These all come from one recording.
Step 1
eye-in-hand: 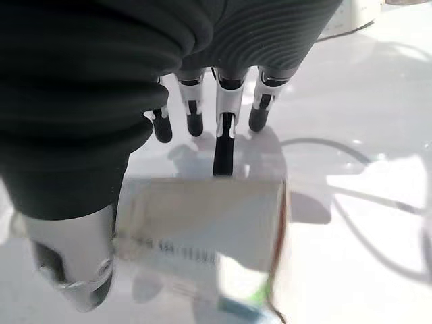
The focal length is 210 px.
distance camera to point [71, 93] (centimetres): 4.1
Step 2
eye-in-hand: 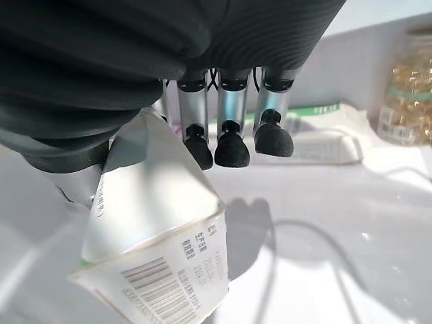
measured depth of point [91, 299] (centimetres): 18.4
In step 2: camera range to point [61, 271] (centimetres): 21.3
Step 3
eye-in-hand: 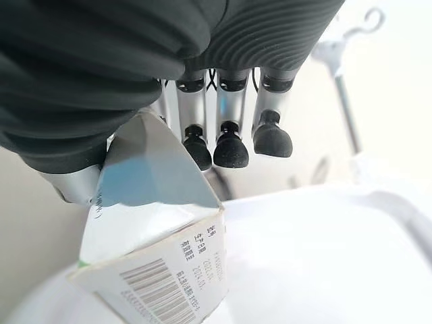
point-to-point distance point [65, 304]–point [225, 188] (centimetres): 40.9
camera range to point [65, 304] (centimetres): 34.9
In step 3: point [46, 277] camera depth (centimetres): 52.6
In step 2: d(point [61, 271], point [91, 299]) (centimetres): 5.7
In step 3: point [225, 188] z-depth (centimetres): 59.2
